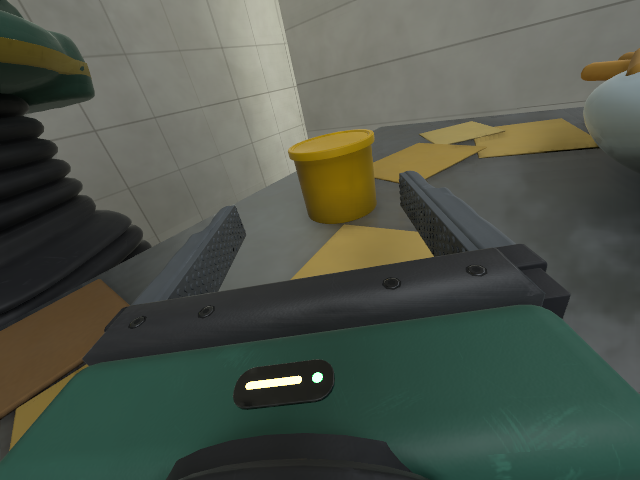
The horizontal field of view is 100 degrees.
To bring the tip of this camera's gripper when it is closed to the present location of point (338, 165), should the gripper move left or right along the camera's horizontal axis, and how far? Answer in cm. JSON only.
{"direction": "right", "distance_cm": 2.1}

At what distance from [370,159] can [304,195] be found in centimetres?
9.0

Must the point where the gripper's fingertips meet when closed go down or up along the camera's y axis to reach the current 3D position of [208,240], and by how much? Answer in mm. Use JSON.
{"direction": "down", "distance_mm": 24}

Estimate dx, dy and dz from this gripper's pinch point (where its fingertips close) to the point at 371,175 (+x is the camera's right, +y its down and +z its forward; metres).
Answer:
(0.063, -0.053, 0.137)

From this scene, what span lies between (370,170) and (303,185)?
8.2 cm

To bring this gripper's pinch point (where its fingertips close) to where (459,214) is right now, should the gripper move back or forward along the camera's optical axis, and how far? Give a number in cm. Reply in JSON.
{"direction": "back", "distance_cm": 7.3}

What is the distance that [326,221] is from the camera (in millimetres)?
331

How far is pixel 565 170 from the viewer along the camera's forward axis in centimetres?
32.7

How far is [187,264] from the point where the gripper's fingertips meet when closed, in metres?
0.09

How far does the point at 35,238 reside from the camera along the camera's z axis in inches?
14.50

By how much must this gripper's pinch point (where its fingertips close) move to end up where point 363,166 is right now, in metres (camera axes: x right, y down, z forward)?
(0.050, -0.059, 0.119)

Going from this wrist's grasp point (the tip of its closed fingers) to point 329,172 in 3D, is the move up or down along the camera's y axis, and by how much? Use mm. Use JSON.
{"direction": "up", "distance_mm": 50}

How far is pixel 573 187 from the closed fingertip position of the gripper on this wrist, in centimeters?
29.6

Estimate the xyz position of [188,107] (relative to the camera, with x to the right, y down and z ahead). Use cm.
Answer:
(-80.5, -81.1, 164.5)

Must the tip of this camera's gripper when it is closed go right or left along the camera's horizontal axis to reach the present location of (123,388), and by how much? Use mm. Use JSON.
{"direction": "left", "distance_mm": 40}

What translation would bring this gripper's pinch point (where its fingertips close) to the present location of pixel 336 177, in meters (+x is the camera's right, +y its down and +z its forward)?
(0.020, -0.046, 0.113)

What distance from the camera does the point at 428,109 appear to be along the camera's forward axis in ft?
4.67

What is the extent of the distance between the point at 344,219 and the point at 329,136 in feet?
0.39

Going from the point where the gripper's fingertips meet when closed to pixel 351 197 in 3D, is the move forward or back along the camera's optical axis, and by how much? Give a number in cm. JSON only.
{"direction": "forward", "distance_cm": 12.7}

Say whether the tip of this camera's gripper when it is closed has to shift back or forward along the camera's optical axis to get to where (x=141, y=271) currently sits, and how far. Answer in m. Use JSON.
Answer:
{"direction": "forward", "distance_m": 0.143}
